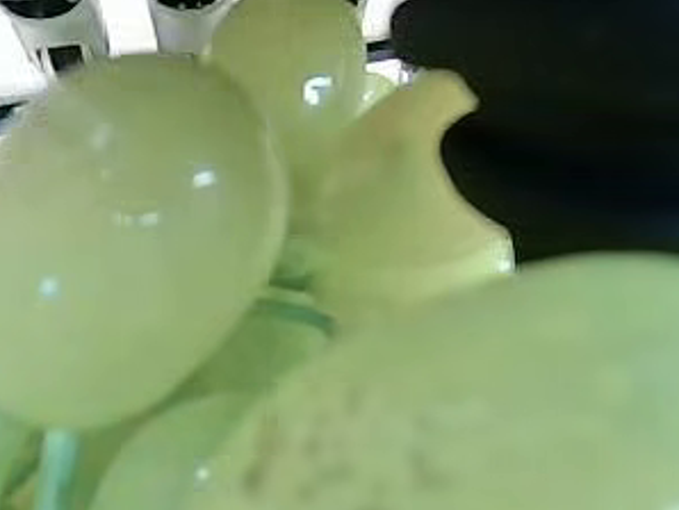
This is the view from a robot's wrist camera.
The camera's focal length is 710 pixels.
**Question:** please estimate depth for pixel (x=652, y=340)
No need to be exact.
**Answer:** Pixel (x=652, y=340) sits about 7 centimeters away.

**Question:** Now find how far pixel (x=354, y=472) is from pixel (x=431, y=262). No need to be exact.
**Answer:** approx 5 centimeters

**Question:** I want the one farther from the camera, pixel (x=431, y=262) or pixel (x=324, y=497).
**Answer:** It would be pixel (x=431, y=262).

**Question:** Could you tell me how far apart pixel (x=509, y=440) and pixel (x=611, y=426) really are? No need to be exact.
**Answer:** My estimate is 1 centimeter.

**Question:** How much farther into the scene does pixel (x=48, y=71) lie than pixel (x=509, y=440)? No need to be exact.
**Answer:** About 5 centimeters further away.

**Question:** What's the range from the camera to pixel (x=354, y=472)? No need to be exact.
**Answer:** That's 7 centimeters.

